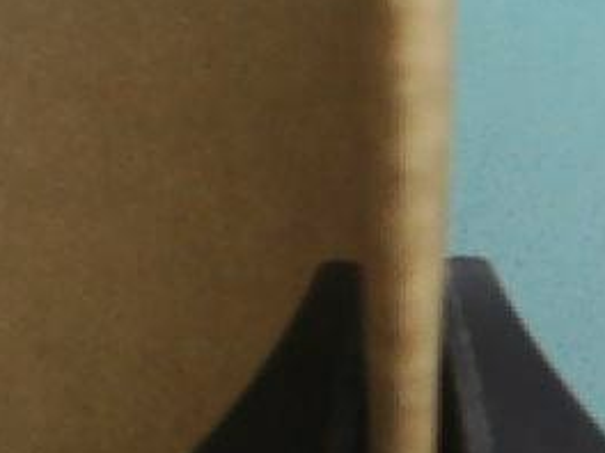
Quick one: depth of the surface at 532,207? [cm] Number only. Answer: 50.2
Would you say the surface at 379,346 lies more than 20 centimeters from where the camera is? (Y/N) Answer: N
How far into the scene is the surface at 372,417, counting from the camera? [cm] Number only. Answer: 9.6
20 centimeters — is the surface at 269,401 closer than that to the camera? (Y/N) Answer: Y
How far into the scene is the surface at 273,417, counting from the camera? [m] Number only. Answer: 0.090
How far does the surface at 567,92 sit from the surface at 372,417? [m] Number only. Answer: 0.447
